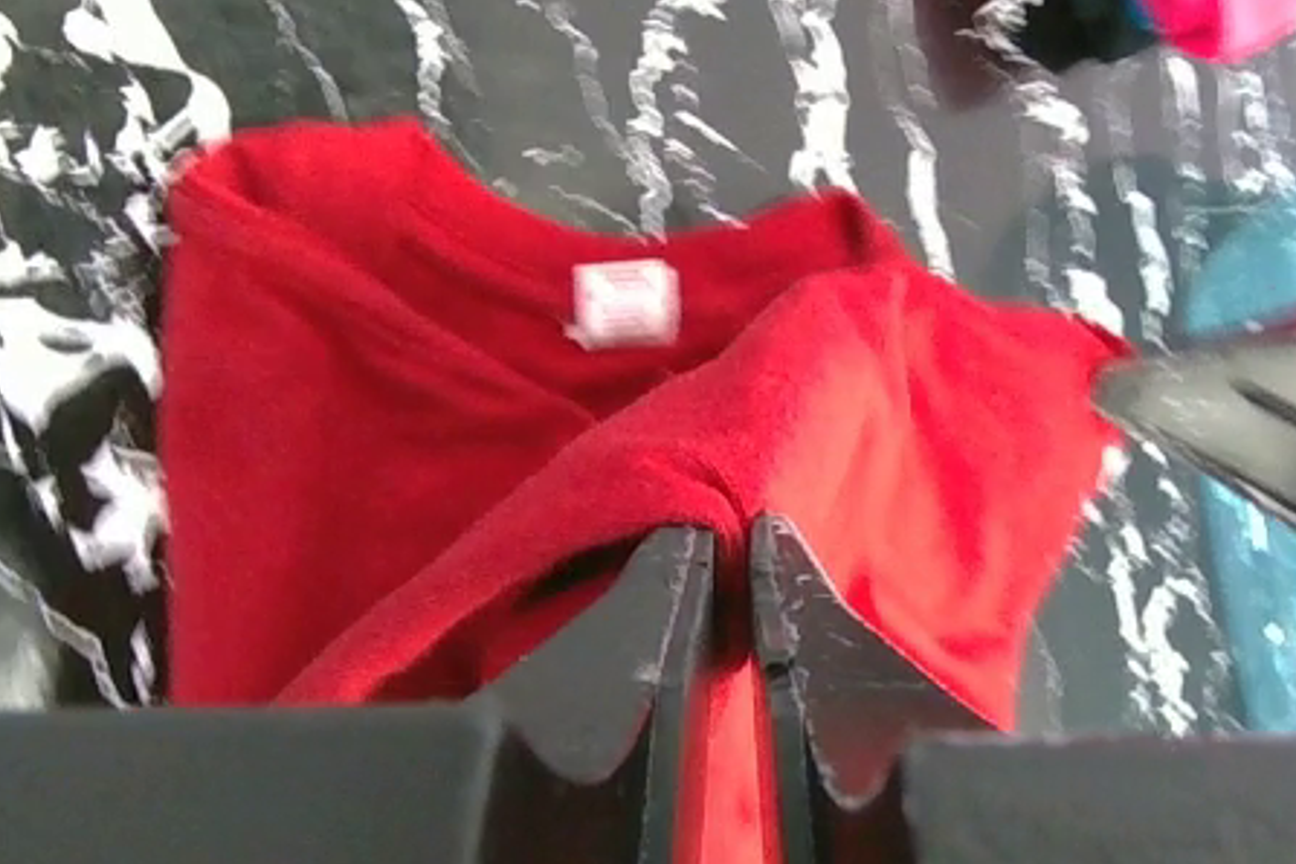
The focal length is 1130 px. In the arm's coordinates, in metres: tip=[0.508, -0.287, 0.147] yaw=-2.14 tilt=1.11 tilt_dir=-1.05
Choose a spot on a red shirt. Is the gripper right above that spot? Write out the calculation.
Red shirt: at (398, 442)
Where the gripper would land: (355, 502)
Offset right in the picture ≈ 0.009 m
Offset up in the picture ≈ 0.013 m
Picture right, in the arm's axes = (cos(yaw), sin(yaw)) = (cos(-2.14), sin(-2.14)) = (-0.539, -0.842)
Picture up, in the arm's axes = (-sin(yaw), cos(yaw)) = (0.842, -0.539)
Move = offset right · picture right + offset up · picture up = 0.009 · (-0.539, -0.842) + 0.013 · (0.842, -0.539) = (0.006, -0.015) m
Target = tip + move = (0.508, -0.287) + (0.006, -0.015) = (0.514, -0.302) m
Distance to move = √(0.006² + (-0.015)²) = 0.016 m
Lined up (within 0.02 m)? 0.016 < 0.02, so yes
